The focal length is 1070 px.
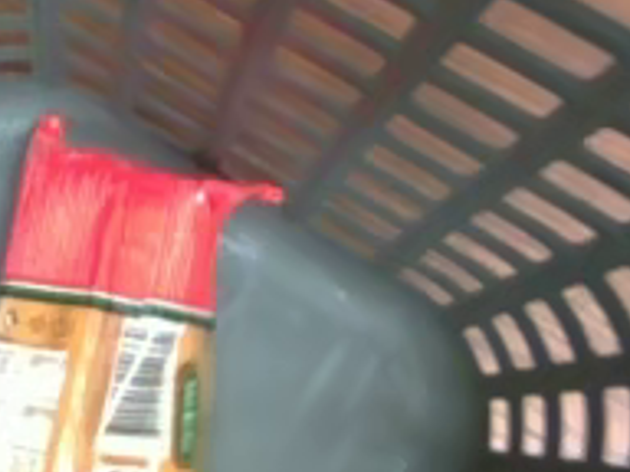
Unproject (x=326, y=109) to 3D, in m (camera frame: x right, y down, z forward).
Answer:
(0.002, -0.035, 0.300)

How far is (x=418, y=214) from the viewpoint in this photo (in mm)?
329

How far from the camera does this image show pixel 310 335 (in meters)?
0.394

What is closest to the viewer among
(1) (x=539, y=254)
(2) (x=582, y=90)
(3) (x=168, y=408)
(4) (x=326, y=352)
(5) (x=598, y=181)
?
(2) (x=582, y=90)

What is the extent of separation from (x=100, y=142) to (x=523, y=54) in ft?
0.631

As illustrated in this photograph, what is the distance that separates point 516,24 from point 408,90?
0.152 ft

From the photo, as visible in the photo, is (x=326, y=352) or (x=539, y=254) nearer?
(x=539, y=254)

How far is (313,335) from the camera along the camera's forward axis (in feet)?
1.293

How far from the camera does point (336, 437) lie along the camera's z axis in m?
0.389

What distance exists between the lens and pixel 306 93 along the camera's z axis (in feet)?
0.970

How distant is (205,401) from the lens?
1.255ft

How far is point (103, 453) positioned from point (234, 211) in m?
0.098

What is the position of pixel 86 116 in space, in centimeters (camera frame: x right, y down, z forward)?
(-8.3, -4.4, 38.4)

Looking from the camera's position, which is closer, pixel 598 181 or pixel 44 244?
pixel 598 181

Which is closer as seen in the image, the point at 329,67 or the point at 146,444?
the point at 329,67

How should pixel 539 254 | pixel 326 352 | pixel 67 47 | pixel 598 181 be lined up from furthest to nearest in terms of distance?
pixel 326 352 → pixel 67 47 → pixel 539 254 → pixel 598 181

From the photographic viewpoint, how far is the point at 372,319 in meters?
0.398

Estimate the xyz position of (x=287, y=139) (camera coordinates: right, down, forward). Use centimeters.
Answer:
(-0.9, -2.9, 32.9)

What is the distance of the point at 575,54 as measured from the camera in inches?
8.98

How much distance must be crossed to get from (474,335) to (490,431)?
1.27 inches

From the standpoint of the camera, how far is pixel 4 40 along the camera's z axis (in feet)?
1.135

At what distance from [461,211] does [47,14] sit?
13.9 centimetres

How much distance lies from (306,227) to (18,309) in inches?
4.15
